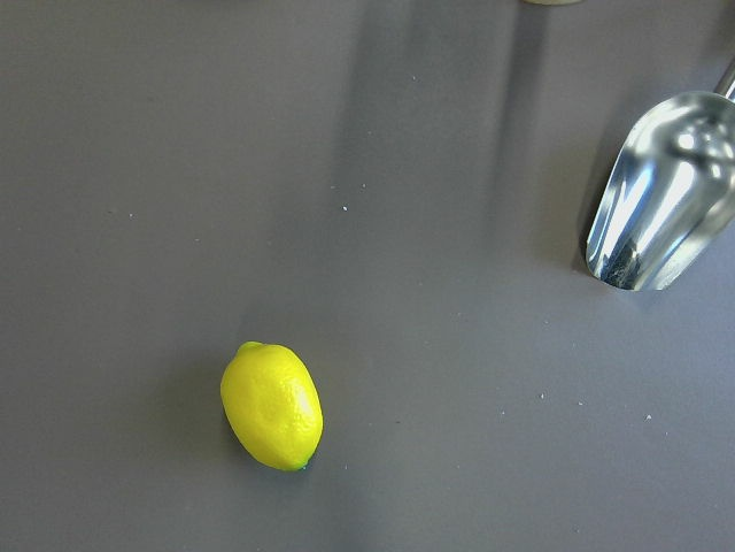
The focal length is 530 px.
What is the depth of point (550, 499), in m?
0.40
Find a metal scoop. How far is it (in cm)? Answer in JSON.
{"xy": [667, 201], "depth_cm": 39.0}
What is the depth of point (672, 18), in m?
0.43
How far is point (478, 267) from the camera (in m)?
0.41
